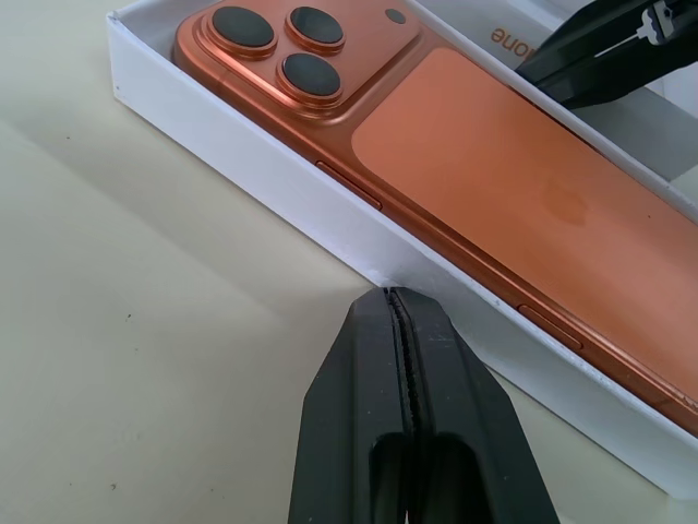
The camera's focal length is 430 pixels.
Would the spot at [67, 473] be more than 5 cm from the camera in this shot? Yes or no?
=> Yes.
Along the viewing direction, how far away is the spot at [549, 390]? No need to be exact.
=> 10 cm.
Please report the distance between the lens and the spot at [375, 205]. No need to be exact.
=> 9 cm.
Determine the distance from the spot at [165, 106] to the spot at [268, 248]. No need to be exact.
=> 4 cm.
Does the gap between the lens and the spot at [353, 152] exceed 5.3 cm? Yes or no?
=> Yes.
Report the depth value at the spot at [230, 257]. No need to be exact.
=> 10 cm.
